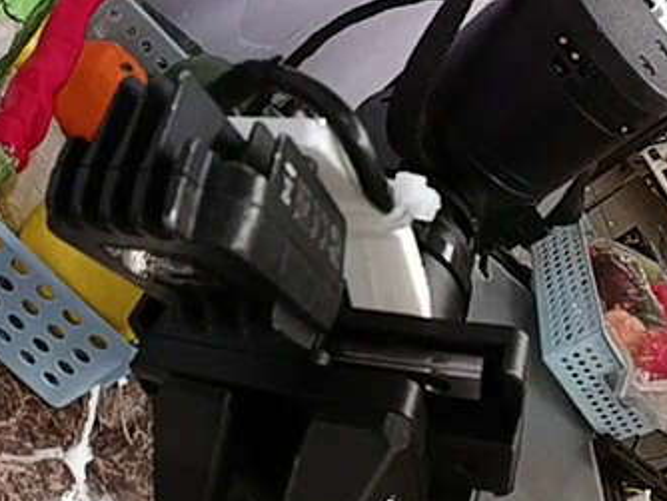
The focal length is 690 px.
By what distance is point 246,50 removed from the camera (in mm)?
689

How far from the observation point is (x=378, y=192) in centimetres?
12.0

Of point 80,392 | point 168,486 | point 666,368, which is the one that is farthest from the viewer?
point 666,368

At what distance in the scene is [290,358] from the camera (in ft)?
0.483

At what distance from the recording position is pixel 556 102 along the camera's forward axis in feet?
0.545

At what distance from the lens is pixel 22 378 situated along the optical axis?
0.301 metres

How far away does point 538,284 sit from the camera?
0.853m

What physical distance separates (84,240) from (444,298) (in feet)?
0.357

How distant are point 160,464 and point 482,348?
75mm

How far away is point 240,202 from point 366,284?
0.070 meters

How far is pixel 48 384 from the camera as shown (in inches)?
11.67

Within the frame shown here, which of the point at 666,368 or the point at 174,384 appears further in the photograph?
the point at 666,368

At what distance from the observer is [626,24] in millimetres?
166

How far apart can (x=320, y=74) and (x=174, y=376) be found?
1.972 ft

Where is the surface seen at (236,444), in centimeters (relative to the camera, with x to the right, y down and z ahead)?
(-2.1, 4.4, 15.0)

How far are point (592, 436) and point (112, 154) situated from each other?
32.69 inches

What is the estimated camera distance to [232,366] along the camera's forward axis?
0.492ft

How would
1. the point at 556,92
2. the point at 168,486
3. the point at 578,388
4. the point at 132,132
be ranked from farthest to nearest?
the point at 578,388 → the point at 556,92 → the point at 168,486 → the point at 132,132

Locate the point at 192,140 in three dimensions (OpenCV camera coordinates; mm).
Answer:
(-18, -14, 85)

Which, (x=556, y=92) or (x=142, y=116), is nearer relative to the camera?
(x=142, y=116)

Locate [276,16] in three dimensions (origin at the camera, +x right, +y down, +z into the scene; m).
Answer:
(-0.057, -0.236, 0.665)

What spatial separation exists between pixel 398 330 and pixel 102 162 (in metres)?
0.082

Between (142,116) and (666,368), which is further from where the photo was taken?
(666,368)
